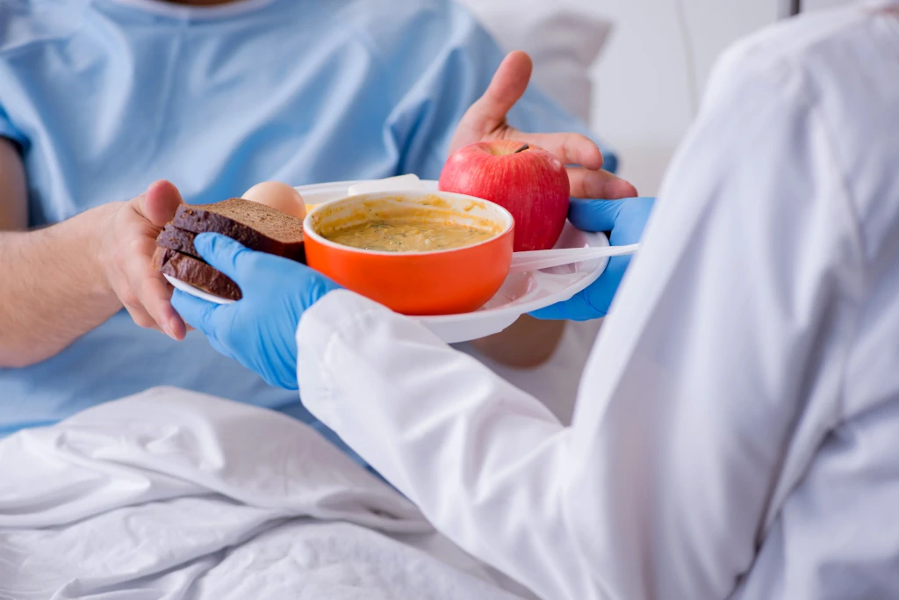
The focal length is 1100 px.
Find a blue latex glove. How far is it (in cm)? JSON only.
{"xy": [256, 308], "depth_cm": 63.4}
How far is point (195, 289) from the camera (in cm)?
67.7
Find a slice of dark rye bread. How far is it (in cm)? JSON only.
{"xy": [242, 227], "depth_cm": 68.0}
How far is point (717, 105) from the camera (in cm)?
47.8
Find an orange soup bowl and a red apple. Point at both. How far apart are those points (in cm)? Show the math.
Orange soup bowl: at (413, 268), depth: about 64.6 cm
Red apple: at (514, 186), depth: about 74.9 cm
Offset across the image: about 8.7 cm
Depth offset = 74.9 - 64.6 = 10.3 cm
Distance = sqrt(offset across the image^2 + depth offset^2) = sqrt(8.7^2 + 10.3^2) = 13.5 cm
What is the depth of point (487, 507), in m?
0.55
